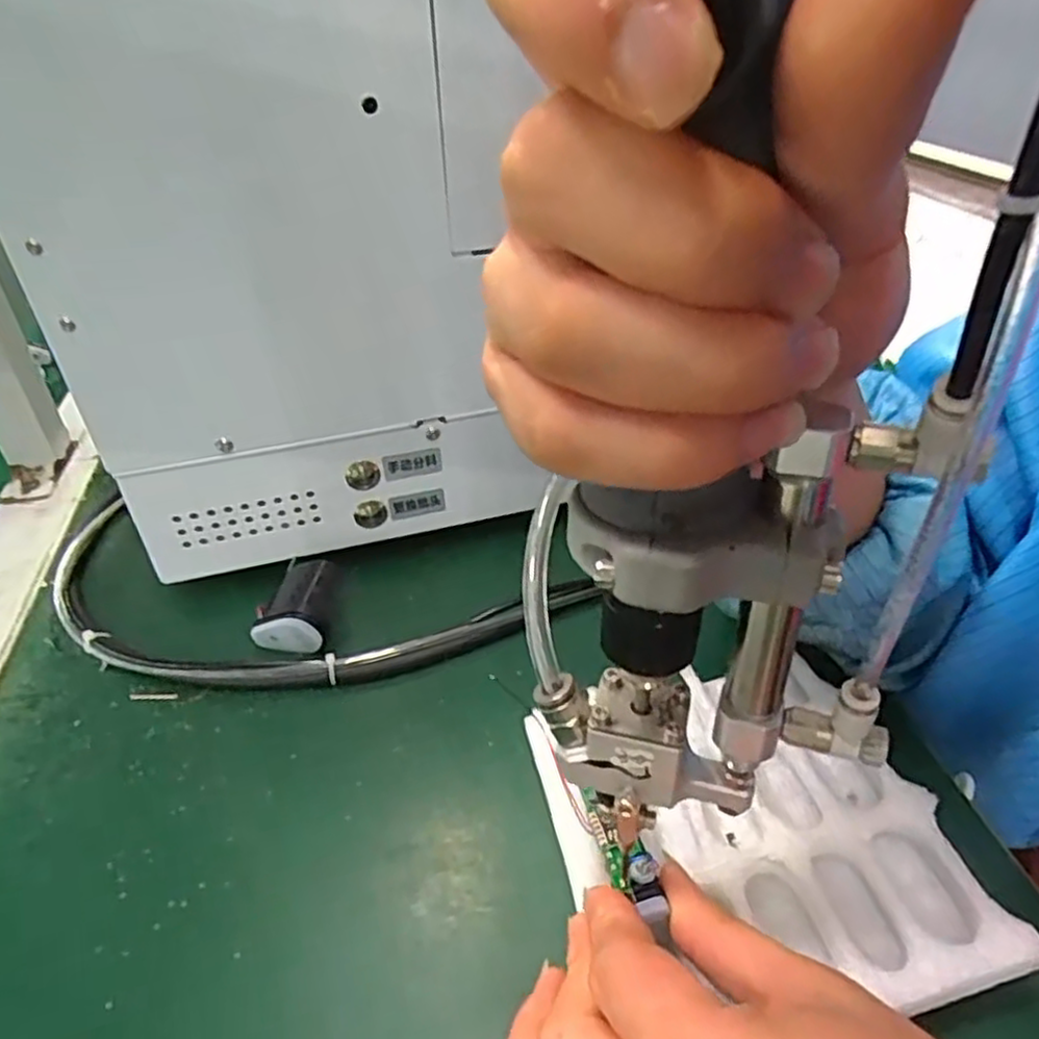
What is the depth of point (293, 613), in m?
0.349
